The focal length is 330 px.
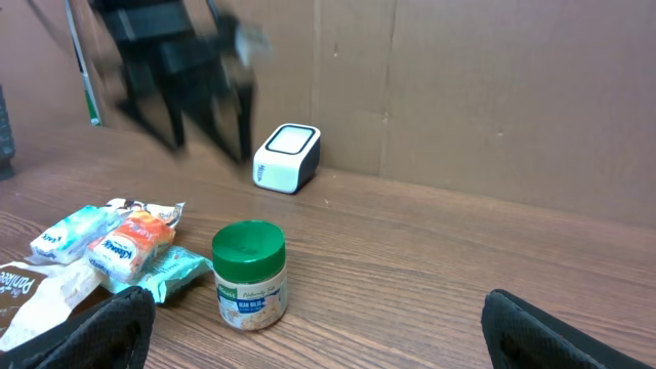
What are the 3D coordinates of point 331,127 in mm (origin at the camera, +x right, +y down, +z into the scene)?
(13, -109, 655)

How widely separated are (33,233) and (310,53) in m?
0.508

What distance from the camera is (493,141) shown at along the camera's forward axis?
0.544 m

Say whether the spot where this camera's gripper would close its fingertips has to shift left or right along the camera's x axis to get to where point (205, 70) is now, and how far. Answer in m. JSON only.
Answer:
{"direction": "left", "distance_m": 0.086}

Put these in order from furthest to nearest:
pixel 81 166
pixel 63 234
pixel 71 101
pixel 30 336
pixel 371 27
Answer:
pixel 71 101
pixel 81 166
pixel 371 27
pixel 63 234
pixel 30 336

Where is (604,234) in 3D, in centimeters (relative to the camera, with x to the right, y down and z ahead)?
(40.8, 7.5, 48.1)

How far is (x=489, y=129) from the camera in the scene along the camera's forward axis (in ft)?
1.770

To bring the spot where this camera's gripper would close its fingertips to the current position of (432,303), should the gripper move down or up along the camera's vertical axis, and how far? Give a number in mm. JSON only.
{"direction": "down", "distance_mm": 92}

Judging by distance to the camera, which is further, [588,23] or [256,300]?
[588,23]

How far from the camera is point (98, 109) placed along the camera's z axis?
100.3 cm

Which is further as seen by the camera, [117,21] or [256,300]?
[256,300]

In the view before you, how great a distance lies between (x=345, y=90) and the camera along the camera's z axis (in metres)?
0.615

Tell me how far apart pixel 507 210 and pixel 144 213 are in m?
0.527

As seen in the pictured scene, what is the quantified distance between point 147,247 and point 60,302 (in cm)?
8.2

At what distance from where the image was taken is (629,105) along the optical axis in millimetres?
456

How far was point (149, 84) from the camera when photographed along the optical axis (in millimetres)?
236

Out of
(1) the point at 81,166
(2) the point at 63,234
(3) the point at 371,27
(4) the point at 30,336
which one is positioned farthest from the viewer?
(1) the point at 81,166

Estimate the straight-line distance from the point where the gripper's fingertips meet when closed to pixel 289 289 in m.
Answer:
0.281

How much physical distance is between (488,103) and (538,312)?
1.704 feet

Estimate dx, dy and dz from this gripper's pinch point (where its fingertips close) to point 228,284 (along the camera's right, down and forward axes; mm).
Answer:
(-83, 52, 190)

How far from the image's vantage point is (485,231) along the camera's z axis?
0.481m

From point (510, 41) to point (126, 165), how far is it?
71.6 centimetres

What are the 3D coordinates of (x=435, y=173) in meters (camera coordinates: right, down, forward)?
(0.200, -0.017, 0.604)

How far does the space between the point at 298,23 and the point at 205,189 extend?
1.127ft

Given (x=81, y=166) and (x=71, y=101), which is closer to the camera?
(x=81, y=166)

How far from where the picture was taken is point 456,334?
0.313m

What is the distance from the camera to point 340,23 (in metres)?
0.573
